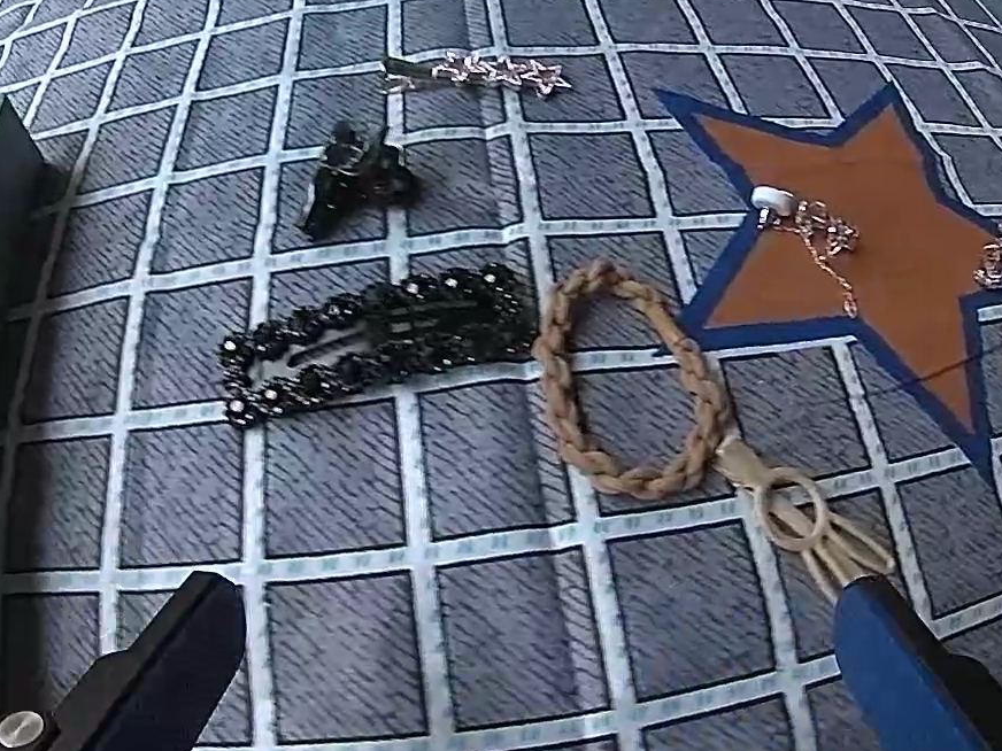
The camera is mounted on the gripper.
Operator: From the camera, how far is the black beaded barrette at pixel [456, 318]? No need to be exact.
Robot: Approx. 0.18 m.
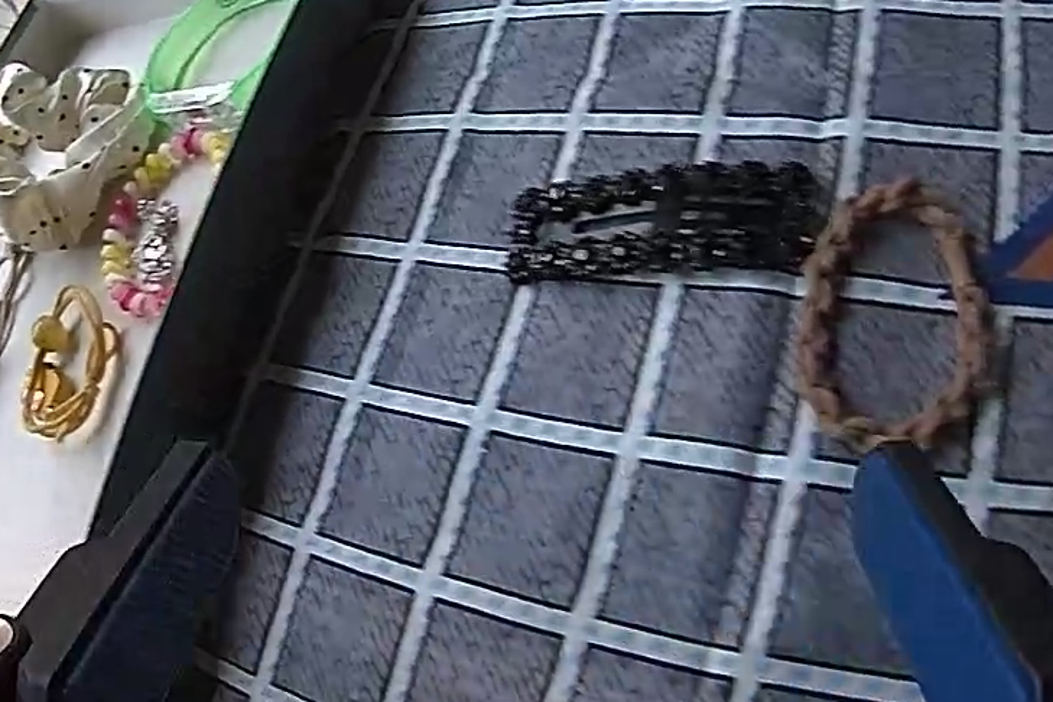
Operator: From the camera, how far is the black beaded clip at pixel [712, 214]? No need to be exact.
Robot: Approx. 0.21 m.
